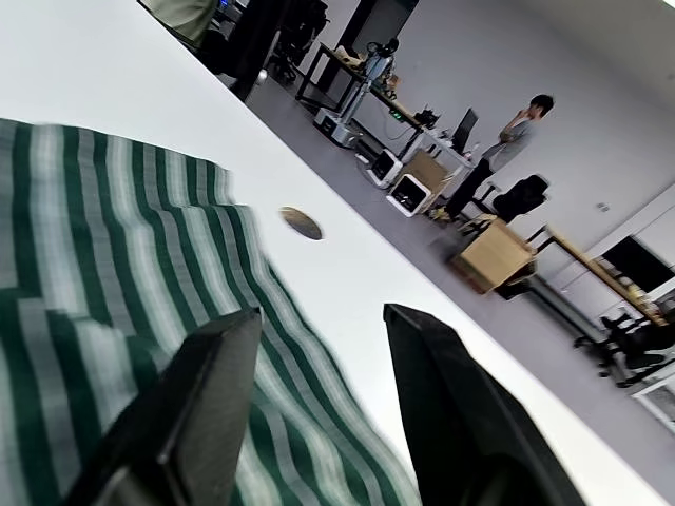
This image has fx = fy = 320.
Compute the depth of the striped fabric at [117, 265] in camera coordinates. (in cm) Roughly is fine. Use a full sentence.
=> Measured from the camera, the striped fabric at [117, 265] is 19 centimeters away.
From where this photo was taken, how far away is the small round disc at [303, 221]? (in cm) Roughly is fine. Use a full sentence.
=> The small round disc at [303, 221] sits 37 centimeters from the camera.
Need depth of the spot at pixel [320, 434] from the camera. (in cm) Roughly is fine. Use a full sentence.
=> Seen from the camera, the spot at pixel [320, 434] lies at a depth of 18 centimeters.
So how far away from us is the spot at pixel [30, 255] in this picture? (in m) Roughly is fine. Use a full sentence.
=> The z-distance from the camera to the spot at pixel [30, 255] is 0.16 meters.
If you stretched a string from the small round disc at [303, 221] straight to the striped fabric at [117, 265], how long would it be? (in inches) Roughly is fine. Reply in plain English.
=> Straight-line distance, the small round disc at [303, 221] to the striped fabric at [117, 265]: 8 inches.
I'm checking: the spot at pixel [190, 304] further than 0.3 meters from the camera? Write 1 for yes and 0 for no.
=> 0
